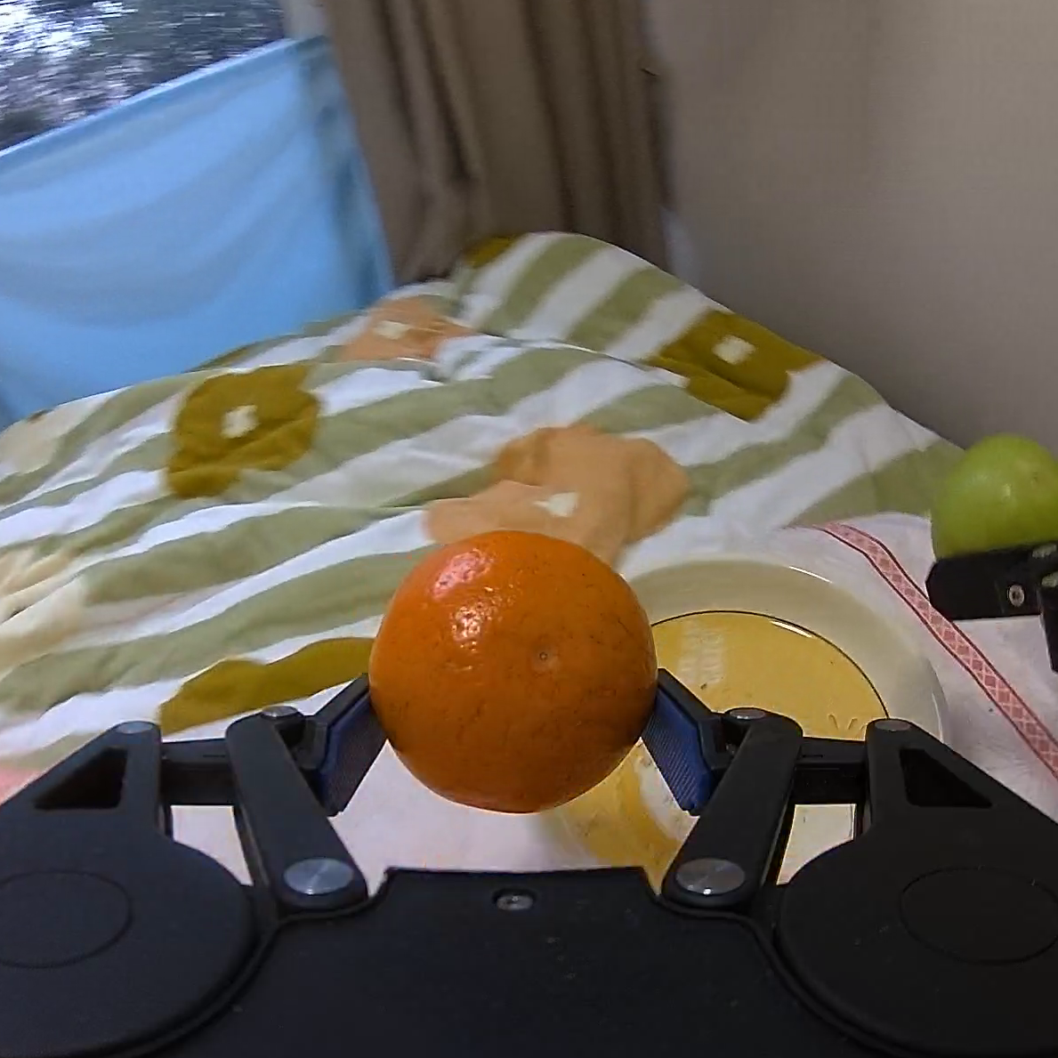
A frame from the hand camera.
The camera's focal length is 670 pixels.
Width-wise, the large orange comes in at 5.4cm.
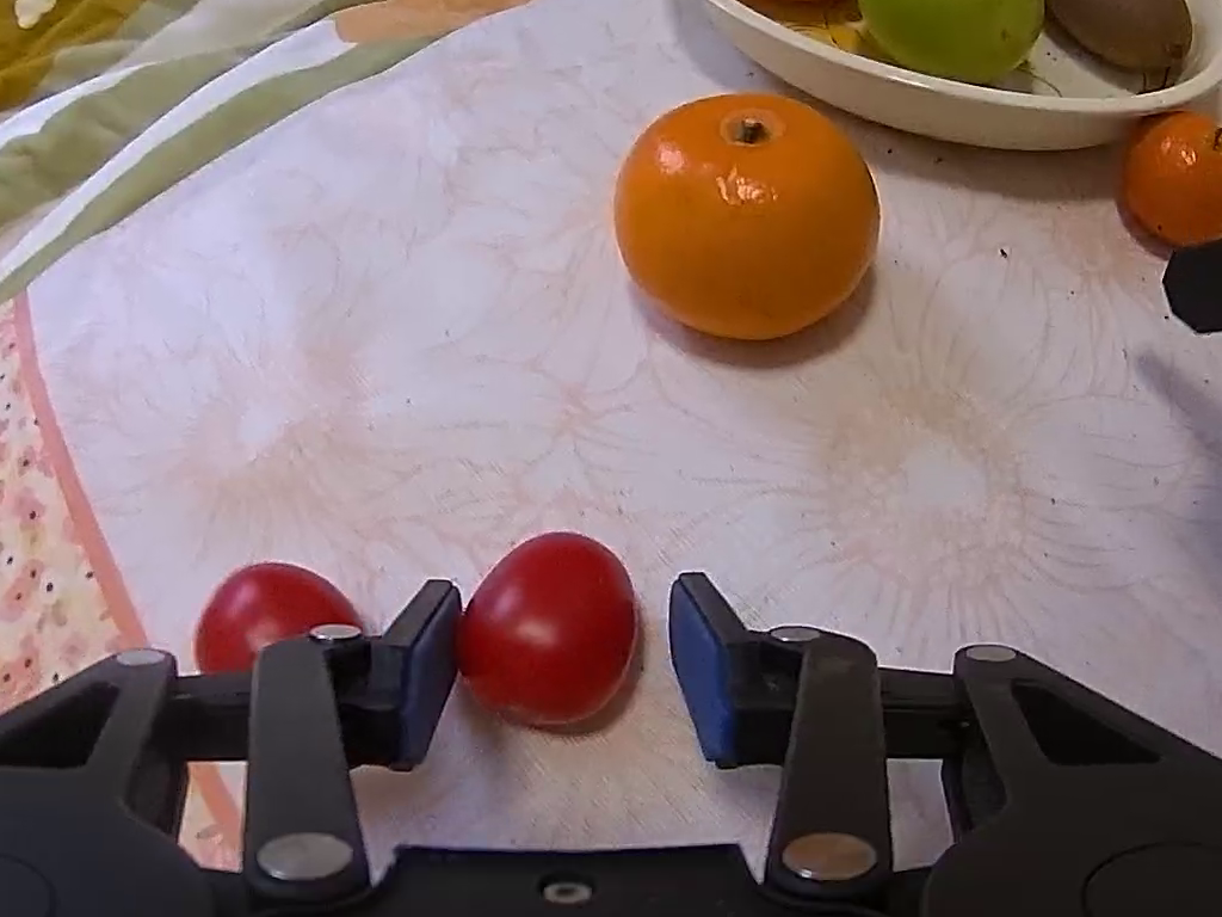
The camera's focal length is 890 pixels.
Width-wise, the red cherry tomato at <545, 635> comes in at 2.9cm.
